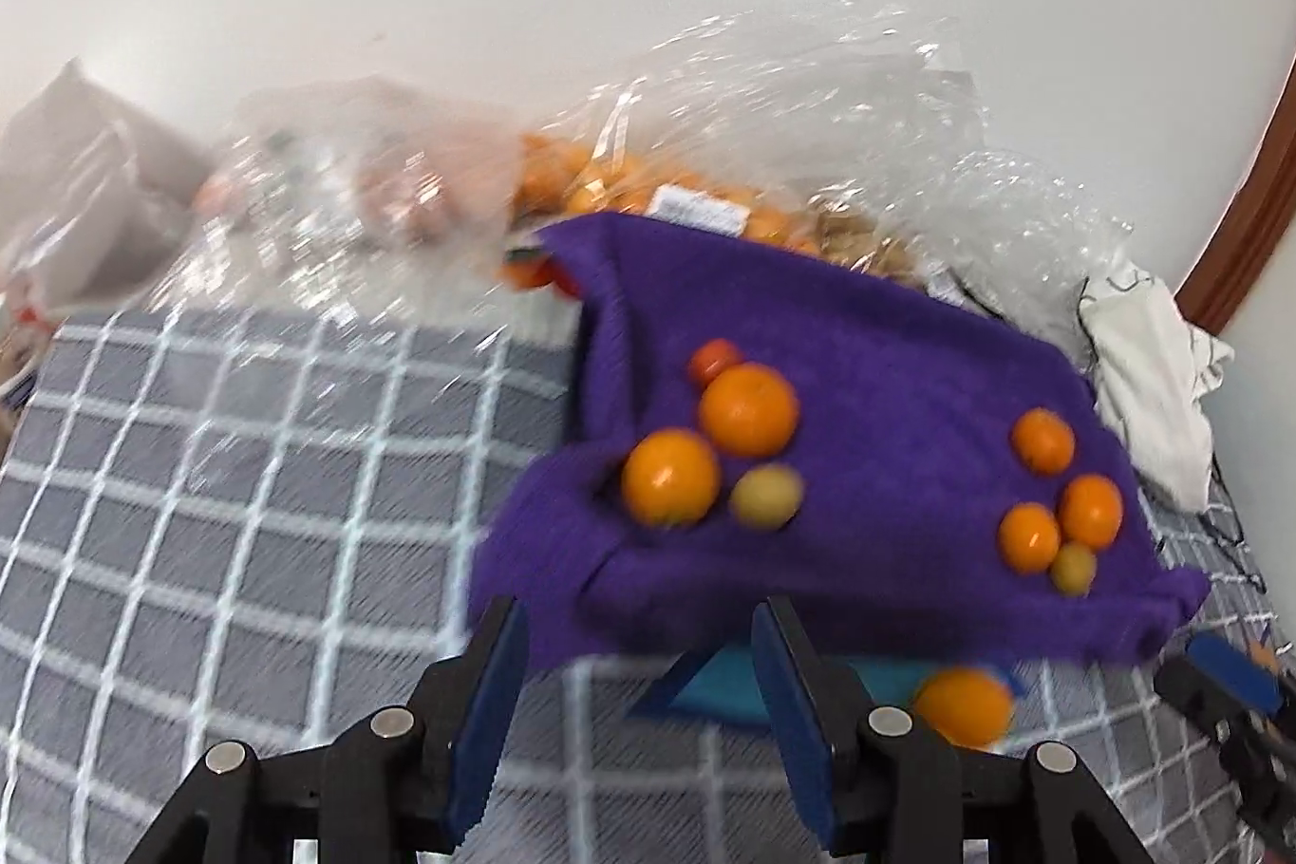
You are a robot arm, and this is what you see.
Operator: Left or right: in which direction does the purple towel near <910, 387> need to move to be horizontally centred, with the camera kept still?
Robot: left
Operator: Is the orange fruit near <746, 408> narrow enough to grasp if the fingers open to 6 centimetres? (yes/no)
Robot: yes
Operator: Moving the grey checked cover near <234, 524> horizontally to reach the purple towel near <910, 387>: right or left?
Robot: right
